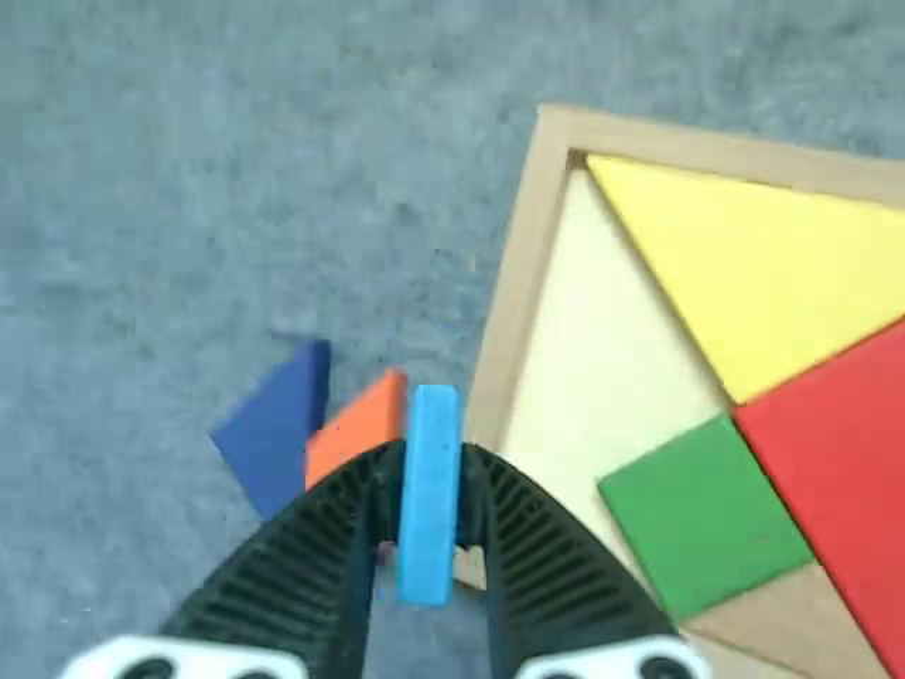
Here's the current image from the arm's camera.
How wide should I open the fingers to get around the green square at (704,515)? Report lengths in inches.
1.4 in
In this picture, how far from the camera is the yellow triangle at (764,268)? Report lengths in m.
0.147 m
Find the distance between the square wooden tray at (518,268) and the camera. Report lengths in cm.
16.7 cm
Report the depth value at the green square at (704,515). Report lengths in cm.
14.9 cm
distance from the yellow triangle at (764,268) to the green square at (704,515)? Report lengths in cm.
5.9 cm
